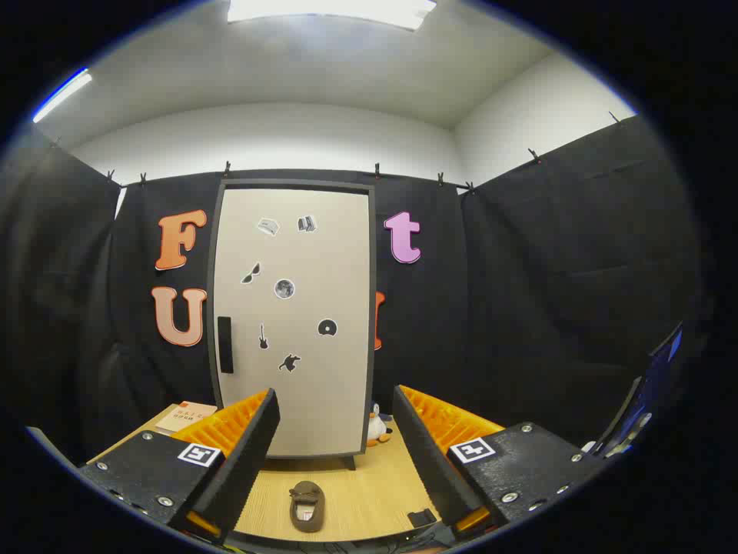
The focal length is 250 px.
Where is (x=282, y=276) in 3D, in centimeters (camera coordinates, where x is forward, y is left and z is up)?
(49.3, 17.6, 0.2)

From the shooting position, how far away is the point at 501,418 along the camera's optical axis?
857 millimetres

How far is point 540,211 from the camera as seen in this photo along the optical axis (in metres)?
0.86

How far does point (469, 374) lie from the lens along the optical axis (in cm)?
109.7

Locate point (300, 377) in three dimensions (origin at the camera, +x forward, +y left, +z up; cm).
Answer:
(48.0, 14.0, -24.4)

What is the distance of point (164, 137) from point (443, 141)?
2121mm

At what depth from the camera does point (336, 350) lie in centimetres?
50.9

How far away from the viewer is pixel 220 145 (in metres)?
1.18

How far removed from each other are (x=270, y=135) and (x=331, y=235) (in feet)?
4.40

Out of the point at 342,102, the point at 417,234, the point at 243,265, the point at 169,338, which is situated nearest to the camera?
the point at 243,265

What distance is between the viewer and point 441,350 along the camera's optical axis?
114.9 centimetres

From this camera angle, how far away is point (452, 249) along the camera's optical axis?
1.25 meters

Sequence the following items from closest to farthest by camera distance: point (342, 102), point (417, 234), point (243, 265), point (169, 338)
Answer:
1. point (243, 265)
2. point (169, 338)
3. point (417, 234)
4. point (342, 102)

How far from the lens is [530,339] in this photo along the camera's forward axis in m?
0.87

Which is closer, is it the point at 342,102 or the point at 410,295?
the point at 410,295

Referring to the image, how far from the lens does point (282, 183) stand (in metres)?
0.51

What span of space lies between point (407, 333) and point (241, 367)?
81.5 centimetres

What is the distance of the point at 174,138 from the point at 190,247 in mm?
1113

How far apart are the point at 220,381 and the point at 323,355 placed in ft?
0.78

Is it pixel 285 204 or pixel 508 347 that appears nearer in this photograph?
pixel 285 204

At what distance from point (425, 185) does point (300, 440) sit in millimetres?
1387

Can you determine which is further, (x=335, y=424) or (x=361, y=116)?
(x=361, y=116)

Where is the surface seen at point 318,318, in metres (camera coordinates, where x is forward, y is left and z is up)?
(0.506, 0.103, -0.098)
